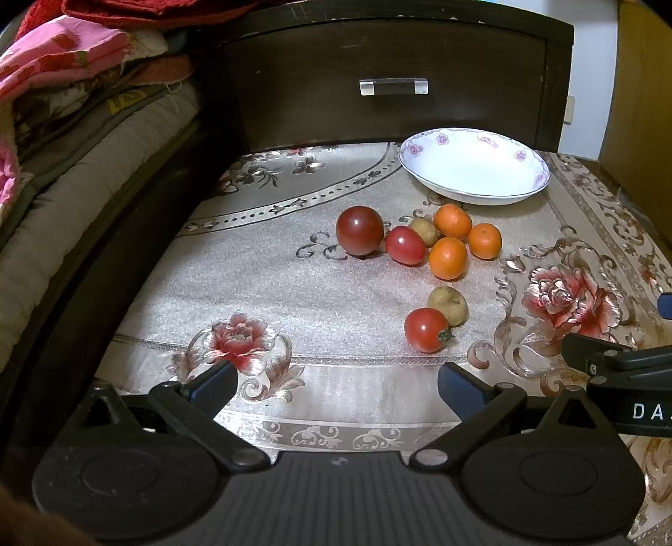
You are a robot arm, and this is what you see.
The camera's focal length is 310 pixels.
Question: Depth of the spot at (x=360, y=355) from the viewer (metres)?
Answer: The depth is 0.202 m.

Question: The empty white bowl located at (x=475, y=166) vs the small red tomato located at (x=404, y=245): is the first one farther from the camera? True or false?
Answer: True.

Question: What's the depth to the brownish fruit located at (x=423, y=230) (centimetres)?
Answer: The depth is 25.4 cm.

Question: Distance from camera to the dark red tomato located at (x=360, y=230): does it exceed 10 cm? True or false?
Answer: True.

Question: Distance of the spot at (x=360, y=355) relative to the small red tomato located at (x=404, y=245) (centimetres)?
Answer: I'd say 9.7 cm.

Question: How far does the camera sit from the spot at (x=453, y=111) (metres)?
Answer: I'd say 0.364 m.

